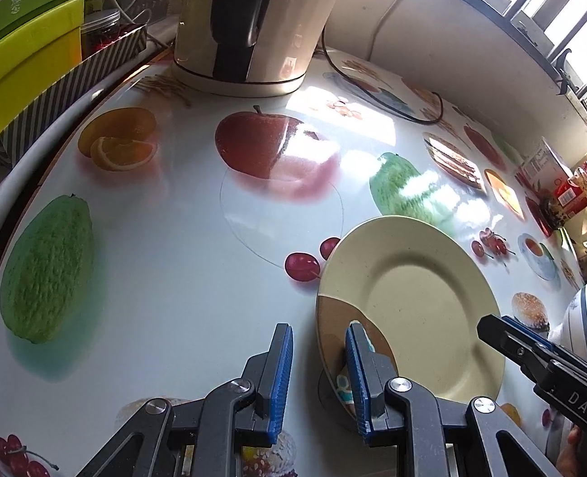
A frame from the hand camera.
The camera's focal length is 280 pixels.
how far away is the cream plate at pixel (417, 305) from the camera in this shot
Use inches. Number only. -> 6.0
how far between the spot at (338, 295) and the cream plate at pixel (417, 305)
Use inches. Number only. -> 2.3
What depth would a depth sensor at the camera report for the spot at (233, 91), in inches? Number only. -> 8.6
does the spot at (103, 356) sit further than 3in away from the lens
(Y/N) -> Y
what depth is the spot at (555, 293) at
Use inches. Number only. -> 9.3
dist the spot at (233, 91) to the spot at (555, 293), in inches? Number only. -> 17.3
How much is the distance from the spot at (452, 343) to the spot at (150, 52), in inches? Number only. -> 17.4
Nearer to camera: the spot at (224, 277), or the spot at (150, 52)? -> spot at (224, 277)
